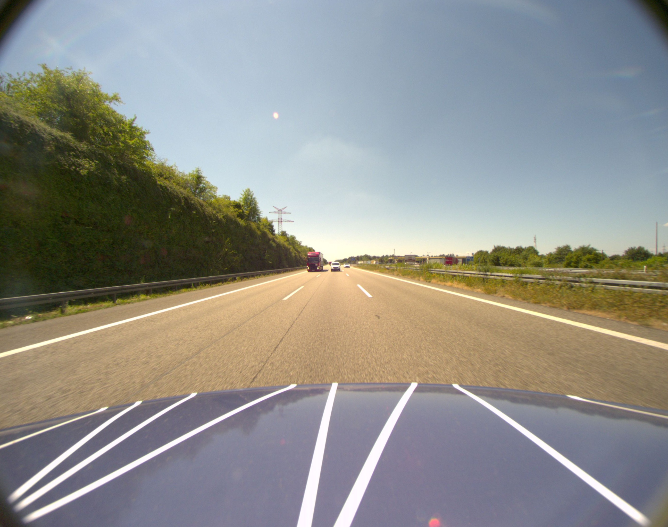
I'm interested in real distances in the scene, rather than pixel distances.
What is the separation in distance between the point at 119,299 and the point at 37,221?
4.56 meters

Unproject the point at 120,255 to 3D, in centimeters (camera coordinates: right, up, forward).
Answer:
(-1274, 64, 1389)

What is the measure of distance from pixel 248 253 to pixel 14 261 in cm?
2544

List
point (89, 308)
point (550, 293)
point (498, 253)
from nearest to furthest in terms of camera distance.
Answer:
1. point (550, 293)
2. point (89, 308)
3. point (498, 253)

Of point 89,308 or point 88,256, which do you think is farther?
point 88,256

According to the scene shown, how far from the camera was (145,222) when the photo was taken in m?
16.4

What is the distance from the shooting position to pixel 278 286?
17.5 meters

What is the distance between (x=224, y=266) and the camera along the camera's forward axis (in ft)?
85.6

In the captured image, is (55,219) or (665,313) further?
(55,219)

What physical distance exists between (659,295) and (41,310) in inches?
780

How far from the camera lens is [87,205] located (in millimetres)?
12643

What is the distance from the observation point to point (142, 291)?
11571mm

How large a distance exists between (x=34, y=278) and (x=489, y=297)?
1889 cm

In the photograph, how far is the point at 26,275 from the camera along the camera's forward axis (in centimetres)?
935

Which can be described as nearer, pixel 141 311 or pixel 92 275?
pixel 141 311

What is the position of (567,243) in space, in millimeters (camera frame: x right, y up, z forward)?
(77686, 7459, 78571)

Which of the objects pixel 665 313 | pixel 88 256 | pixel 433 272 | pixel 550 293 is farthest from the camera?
pixel 433 272

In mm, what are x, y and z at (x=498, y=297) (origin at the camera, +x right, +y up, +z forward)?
(6665, -1286, 9587)

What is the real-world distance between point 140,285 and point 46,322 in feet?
20.1

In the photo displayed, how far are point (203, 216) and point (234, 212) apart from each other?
7945 mm

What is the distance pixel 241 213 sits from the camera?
36305 millimetres

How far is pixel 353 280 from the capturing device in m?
20.4

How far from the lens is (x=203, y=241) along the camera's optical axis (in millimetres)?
23064
